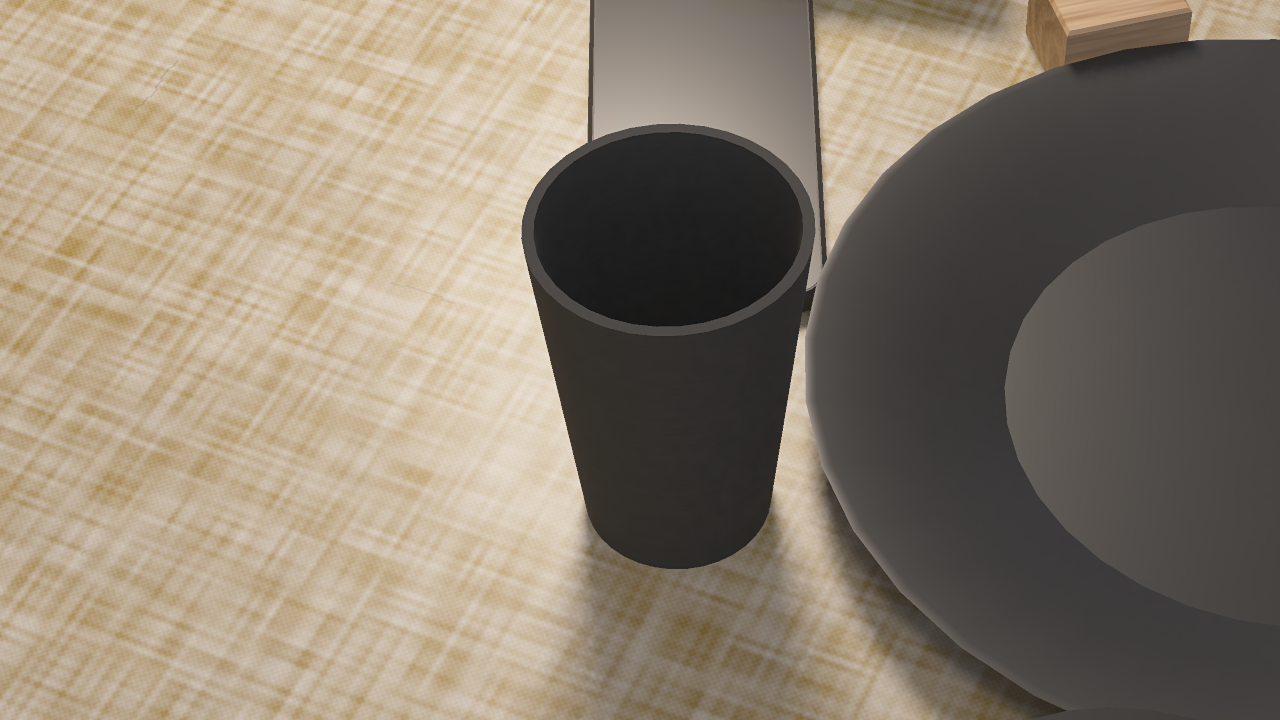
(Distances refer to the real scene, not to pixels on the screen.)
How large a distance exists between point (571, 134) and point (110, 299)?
0.147 metres

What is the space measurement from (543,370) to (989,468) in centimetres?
12.9

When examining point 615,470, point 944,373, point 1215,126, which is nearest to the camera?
point 615,470

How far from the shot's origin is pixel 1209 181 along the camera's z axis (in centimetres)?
86.9

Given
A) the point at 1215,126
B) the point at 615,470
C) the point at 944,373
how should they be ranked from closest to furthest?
the point at 615,470 < the point at 944,373 < the point at 1215,126

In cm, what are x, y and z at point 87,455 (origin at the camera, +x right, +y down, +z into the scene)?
(-15.3, 2.6, 82.4)

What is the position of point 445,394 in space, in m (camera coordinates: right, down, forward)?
(-0.054, 0.010, 0.834)

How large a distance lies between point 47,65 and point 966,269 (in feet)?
0.974

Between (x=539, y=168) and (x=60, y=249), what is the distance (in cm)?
14.3

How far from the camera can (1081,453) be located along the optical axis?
0.807 metres

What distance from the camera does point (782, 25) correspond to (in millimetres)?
918

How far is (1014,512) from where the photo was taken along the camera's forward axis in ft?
2.594

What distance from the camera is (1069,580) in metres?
0.774

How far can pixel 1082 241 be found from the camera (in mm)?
858

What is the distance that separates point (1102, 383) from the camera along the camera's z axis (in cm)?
82.3

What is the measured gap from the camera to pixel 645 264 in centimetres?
77.9

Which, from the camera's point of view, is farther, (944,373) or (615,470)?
(944,373)

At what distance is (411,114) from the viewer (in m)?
0.909

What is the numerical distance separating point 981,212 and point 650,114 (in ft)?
0.350

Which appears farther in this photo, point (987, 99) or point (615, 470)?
point (987, 99)

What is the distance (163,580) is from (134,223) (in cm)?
13.5

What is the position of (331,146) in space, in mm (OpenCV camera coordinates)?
(-93, -64, 901)

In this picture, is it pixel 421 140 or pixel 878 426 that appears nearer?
pixel 878 426
